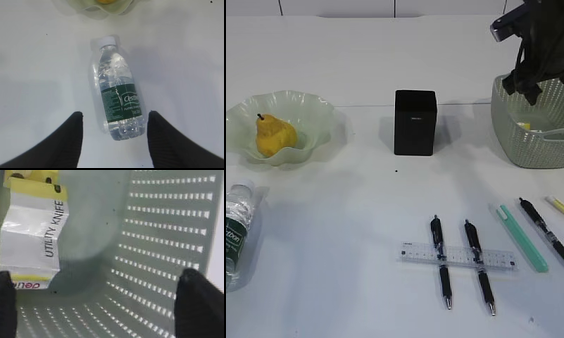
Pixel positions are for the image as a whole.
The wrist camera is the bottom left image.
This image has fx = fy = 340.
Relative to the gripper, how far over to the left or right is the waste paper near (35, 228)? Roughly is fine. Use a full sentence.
Relative to the jaws, the side-to-side position of the waste paper near (35, 228) is 37 mm to the left.

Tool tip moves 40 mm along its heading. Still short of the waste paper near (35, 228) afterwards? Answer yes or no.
Yes.

